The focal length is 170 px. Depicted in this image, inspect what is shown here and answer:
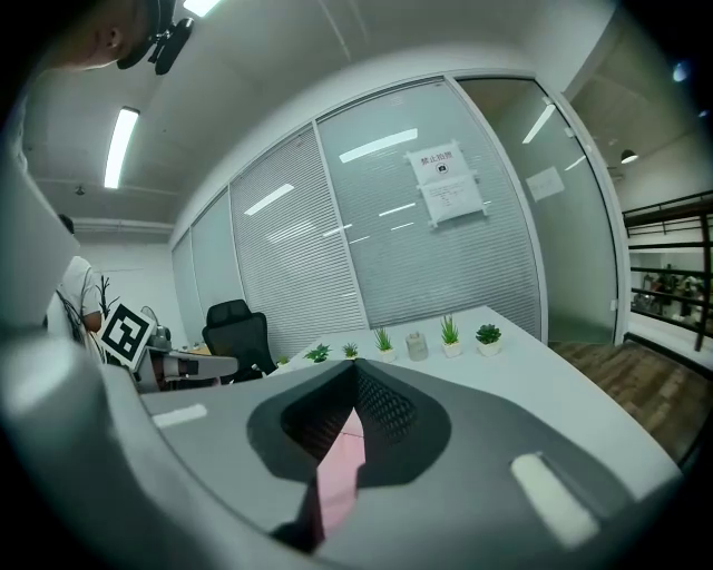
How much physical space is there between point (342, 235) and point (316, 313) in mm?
568

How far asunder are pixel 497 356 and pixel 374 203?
0.962 meters

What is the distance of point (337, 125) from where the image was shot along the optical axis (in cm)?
100.6

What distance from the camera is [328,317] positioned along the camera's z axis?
113.7 cm

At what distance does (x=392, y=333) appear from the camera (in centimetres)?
82.5

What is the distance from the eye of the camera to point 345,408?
9.1cm

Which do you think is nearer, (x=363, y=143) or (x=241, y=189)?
(x=363, y=143)

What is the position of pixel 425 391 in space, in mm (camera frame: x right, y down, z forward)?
(31, 51, 65)

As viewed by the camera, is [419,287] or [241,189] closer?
[419,287]

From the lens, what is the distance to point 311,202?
3.644 ft

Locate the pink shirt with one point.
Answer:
(333, 469)

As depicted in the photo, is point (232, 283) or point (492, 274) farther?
point (232, 283)

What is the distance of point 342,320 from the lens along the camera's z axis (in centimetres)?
110.2

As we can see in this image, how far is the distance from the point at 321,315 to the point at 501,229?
49.60 inches

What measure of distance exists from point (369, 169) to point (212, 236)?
1873mm

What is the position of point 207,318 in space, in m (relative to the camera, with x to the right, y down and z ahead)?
(-1.096, 0.297, 0.980)

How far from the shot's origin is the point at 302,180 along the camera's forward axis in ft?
3.688

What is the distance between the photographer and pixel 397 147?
0.901 metres
